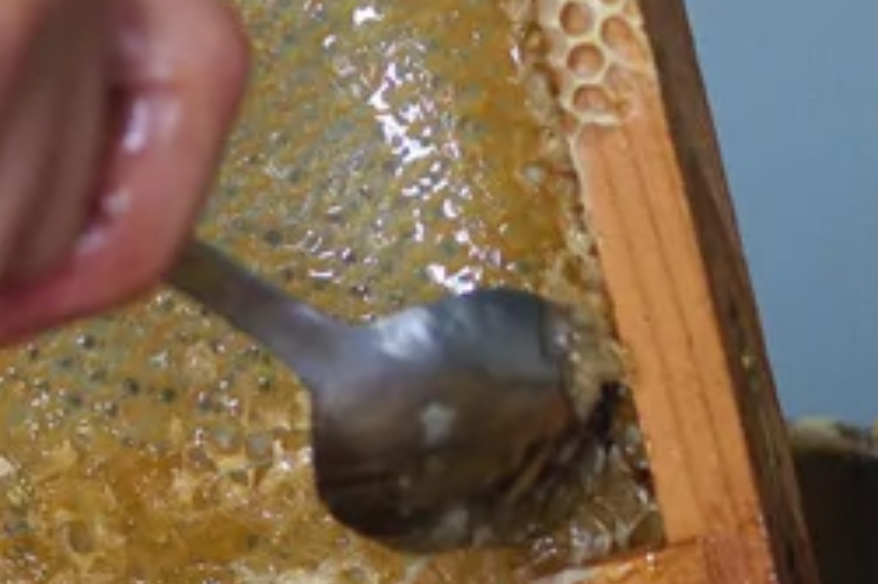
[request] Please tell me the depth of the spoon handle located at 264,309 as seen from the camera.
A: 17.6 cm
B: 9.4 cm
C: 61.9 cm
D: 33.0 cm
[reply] C
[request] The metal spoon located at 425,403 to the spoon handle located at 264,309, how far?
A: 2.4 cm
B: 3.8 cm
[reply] B
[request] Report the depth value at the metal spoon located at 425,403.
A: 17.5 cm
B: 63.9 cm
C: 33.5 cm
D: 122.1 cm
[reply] B
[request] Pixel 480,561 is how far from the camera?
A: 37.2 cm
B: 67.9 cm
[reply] B
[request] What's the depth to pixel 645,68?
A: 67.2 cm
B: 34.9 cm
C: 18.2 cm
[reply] A
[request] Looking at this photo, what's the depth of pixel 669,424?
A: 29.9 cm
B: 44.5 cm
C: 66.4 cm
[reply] C
